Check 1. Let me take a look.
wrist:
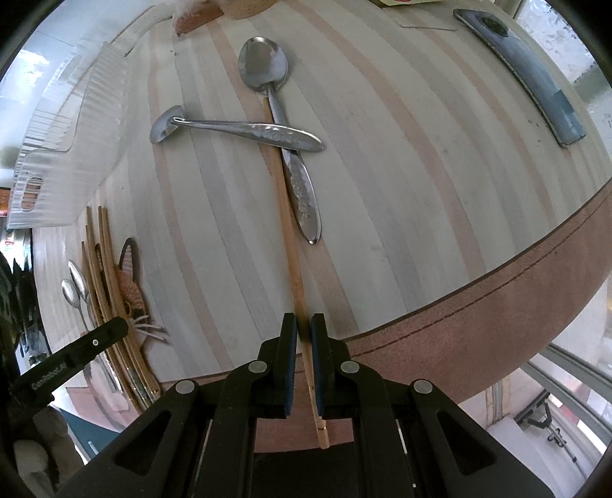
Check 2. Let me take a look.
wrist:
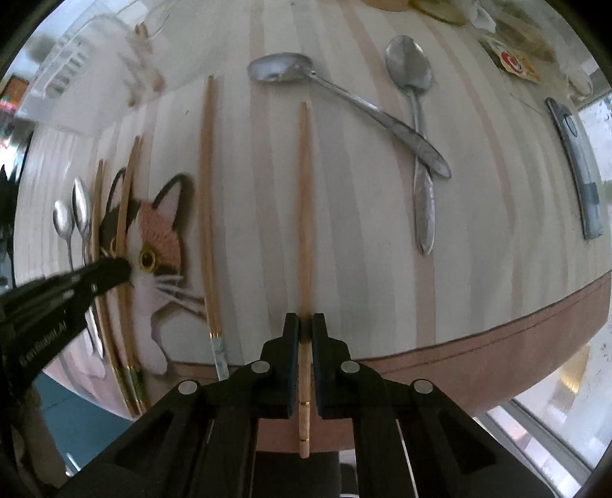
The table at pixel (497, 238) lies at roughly 125 millimetres from the camera.
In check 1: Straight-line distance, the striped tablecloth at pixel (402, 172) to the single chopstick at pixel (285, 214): 65 millimetres.
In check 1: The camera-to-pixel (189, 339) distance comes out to 135 millimetres.
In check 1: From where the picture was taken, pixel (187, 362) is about 136 millimetres away.
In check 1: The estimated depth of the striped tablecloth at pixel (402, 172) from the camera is 110 millimetres.
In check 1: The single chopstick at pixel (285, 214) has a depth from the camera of 121 millimetres.
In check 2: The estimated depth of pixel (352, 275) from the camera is 131 millimetres.
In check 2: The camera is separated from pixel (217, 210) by 137 millimetres.
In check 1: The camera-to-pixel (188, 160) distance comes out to 129 millimetres.
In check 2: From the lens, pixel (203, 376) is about 141 millimetres away.
